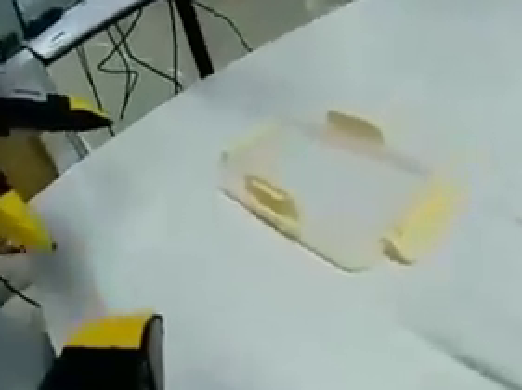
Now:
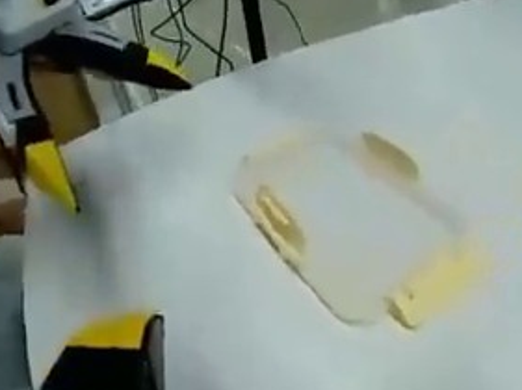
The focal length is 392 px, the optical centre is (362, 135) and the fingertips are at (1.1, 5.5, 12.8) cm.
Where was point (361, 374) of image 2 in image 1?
[368, 309]
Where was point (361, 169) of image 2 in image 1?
[330, 144]
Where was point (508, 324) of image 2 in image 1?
[491, 242]
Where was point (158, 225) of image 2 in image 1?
[152, 233]
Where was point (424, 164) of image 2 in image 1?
[386, 128]
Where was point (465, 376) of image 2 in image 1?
[464, 291]
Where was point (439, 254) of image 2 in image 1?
[418, 199]
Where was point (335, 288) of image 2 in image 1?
[333, 245]
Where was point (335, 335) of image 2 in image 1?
[339, 283]
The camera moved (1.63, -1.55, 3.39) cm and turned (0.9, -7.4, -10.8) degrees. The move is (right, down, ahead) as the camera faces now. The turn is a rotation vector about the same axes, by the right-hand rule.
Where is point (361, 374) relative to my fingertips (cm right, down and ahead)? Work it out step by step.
In image 1: (368, 309)
Lens distortion: too large to triangulate
Depth by eye ≈ 17.4 cm
Right of the camera ≈ -0.1 cm
Down from the camera ≈ 12.2 cm
Offset = (right, down, depth) − fingertips = (-0.1, 12.2, 17.4) − (1.1, 5.5, 12.8) = (-1.2, 6.7, 4.6) cm
Between the fingers? no
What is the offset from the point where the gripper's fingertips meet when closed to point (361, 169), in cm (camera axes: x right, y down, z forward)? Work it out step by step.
In image 1: (330, 144)
Lens distortion: small
With the camera's turn undone = (330, 144) rotated by (-0.9, 7.4, 10.8) degrees = (379, 149)
Shift in y = 149 − 169 = -20 px
Pixels from centre = 149 − 135 = 14 px
Depth = (focal length × move down − pixels from centre × move ahead) / shift = (392 × (-1.55) − 14 × 3.39) / (-20) = (-607.6 − 47.46) / (-20) = -655.06 / (-20) = 32.8 cm
Right of the camera = (x − centre x) × depth / focal length = (361 − 362) × 32.8 / 392 = -0.1 cm
Down from the camera = (y − centre y) × depth / focal length = (169 − 135) × 32.8 / 392 = 2.8 cm
Offset = (right, down, depth) − fingertips = (-0.1, 2.8, 32.8) − (1.1, 5.5, 12.8) = (-1.2, -2.7, 20.0) cm
Between the fingers? no
